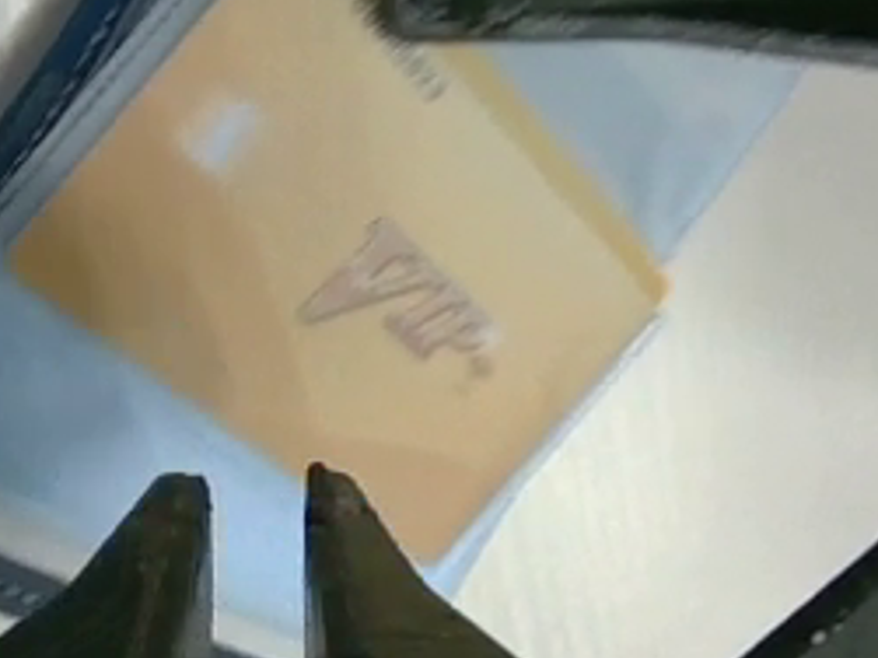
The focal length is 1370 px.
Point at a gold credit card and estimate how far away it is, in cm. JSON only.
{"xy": [334, 232], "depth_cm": 16.7}
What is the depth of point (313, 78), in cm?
15.7
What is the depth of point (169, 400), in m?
0.165
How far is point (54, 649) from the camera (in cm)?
9.4
